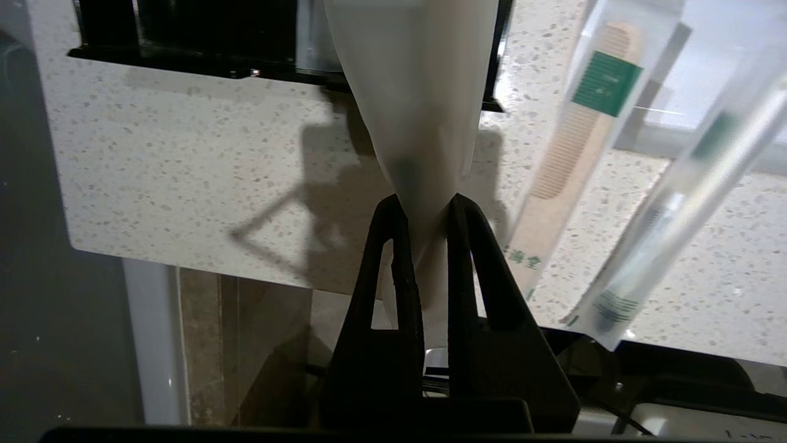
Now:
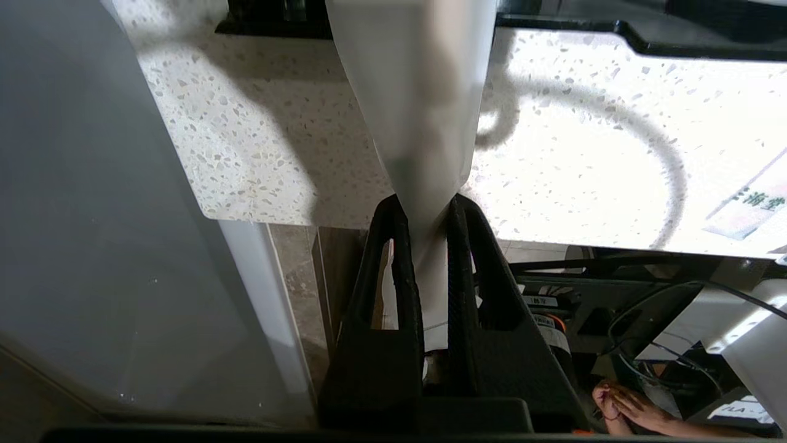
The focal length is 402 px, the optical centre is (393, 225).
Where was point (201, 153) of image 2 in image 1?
[79, 182]
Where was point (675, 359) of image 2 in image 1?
out of view
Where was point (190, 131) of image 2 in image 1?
[73, 162]
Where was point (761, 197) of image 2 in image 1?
[521, 255]
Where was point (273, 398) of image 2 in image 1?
out of view
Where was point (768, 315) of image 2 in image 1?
out of view
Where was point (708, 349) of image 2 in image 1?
out of view
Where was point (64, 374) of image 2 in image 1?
out of view
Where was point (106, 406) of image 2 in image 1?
out of view
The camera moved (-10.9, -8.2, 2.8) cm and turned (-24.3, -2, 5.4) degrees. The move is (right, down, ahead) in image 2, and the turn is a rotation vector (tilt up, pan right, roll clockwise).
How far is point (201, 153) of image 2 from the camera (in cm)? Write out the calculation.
Same point in image 1: (79, 182)
Lens distortion: small
Without the rotation = (79, 182) rotated by (24.3, 2, -5.4) degrees = (51, 29)
Shift in x = 51 - 201 = -150 px
Pixels from centre = 51 - 393 = -342 px
Depth = (focal length * move right - pixels from centre * move ahead) / shift = (402 * (-10.9) - (-342) * 2.8) / (-150) = (-4381.8 - (-957.6)) / (-150) = -3424.2 / (-150) = 22.8 cm
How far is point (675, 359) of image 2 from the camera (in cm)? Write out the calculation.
Same point in image 1: out of view, so can't triangulate
Estimated depth ~ 48.1 cm
